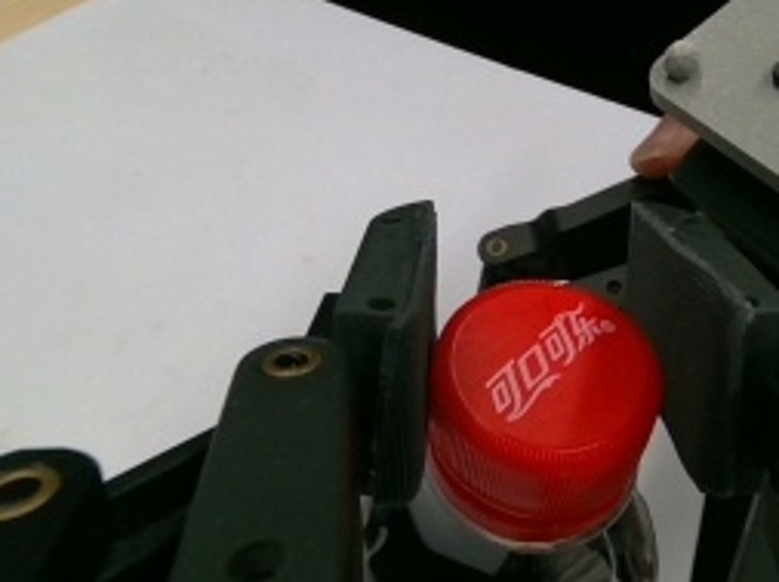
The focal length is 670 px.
<question>I'd like to know the width of the red cap.</question>
<answer>31 mm</answer>
<question>Estimate the distance from the camera to the red cap.</question>
<answer>91 mm</answer>
